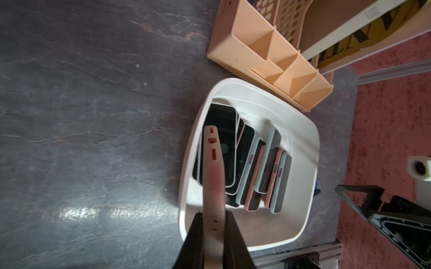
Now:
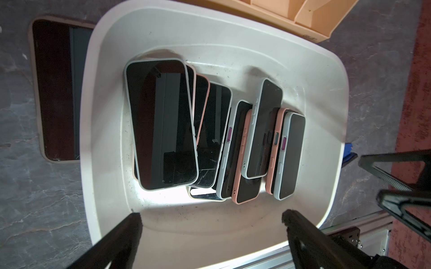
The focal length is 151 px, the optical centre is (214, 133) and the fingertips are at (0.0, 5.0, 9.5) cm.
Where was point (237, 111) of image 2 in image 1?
[257, 145]
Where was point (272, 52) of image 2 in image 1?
[281, 114]
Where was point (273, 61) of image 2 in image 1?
[279, 118]
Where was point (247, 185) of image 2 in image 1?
[252, 200]
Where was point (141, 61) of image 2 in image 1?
[214, 103]
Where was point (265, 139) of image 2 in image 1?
[267, 167]
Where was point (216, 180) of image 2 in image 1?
[238, 190]
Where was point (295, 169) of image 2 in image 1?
[283, 193]
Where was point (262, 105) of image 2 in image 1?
[272, 144]
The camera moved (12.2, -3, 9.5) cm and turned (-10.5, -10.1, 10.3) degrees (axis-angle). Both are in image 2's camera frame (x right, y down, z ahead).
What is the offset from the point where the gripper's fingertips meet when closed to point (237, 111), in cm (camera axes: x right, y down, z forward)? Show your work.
Match in image 1: (257, 145)
Lens distortion: small
Corrected for the turn = (257, 145) rotated by (10.5, 10.1, -10.3) degrees = (287, 106)
Parallax in x = 287 - 237 = 50 px
Pixels from centre = 287 - 214 = 73 px
Depth = (focal length * move right - pixels from centre * move ahead) / parallax = (151 * 12.2 - 73 * 9.5) / 50 = (1842.2 - 693.5) / 50 = 1148.7 / 50 = 23.0 cm
Right of the camera: about 3.6 cm
Down from the camera: about -3.1 cm
Offset = (right, down, depth) - fingertips = (3.6, -3.1, 23.0) - (0.0, 5.0, 9.5) = (3.6, -8.1, 13.5) cm
Would closing now pinch that exact spot? no
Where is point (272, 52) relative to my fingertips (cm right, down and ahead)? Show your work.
Match in image 1: (281, 114)
Lens distortion: small
Corrected for the turn = (281, 114) rotated by (10.5, 10.1, -10.3) degrees = (312, 65)
Parallax in x = 312 - 272 = 40 px
Pixels from centre = 312 - 214 = 98 px
Depth = (focal length * move right - pixels from centre * move ahead) / parallax = (151 * 12.2 - 98 * 9.5) / 40 = (1842.2 - 931) / 40 = 911.2 / 40 = 22.8 cm
Right of the camera: about 8.8 cm
Down from the camera: about -11.5 cm
Offset = (right, down, depth) - fingertips = (8.8, -11.5, 22.8) - (0.0, 5.0, 9.5) = (8.8, -16.5, 13.3) cm
Would closing now pinch that exact spot? no
